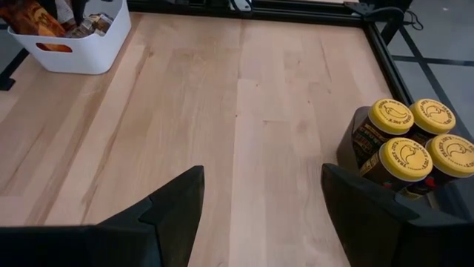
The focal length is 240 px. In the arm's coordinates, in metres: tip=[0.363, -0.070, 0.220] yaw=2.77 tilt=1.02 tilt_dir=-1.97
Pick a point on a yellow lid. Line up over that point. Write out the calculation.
Yellow lid: pixel (449, 148)
Spot straight below the gripper: (238, 264)
Gap right in the image ≈ 0.225 m
Gap up in the image ≈ 0.094 m
Image right, in the arm's axes = (cos(yaw), sin(yaw)) = (cos(2.77), sin(2.77)) = (-0.932, 0.363)
Image up, in the arm's axes = (-sin(yaw), cos(yaw)) = (-0.363, -0.932)
Move = gap right × image right + gap up × image up = 0.225 × (-0.932, 0.363) + 0.094 × (-0.363, -0.932) = (-0.244, -0.006) m
Goal = tip + move = (0.363, -0.070) + (-0.244, -0.006) = (0.119, -0.076) m
Distance to move = √((-0.244)² + (-0.006)²) = 0.244 m
Lined up before the move (within 0.02 m)? 0.244 ≥ 0.02, so no
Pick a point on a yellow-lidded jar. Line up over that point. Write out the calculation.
Yellow-lidded jar: pixel (398, 166)
Spot straight below the gripper: (238, 264)
Gap right in the image ≈ 0.161 m
Gap up in the image ≈ 0.072 m
Image right, in the arm's axes = (cos(yaw), sin(yaw)) = (cos(2.77), sin(2.77)) = (-0.932, 0.363)
Image up, in the arm's axes = (-sin(yaw), cos(yaw)) = (-0.363, -0.932)
Move = gap right × image right + gap up × image up = 0.161 × (-0.932, 0.363) + 0.072 × (-0.363, -0.932) = (-0.176, -0.009) m
Goal = tip + move = (0.363, -0.070) + (-0.176, -0.009) = (0.187, -0.079) m
Distance to move = √((-0.176)² + (-0.009)²) = 0.176 m
Lined up before the move (within 0.02 m)? 0.176 ≥ 0.02, so no
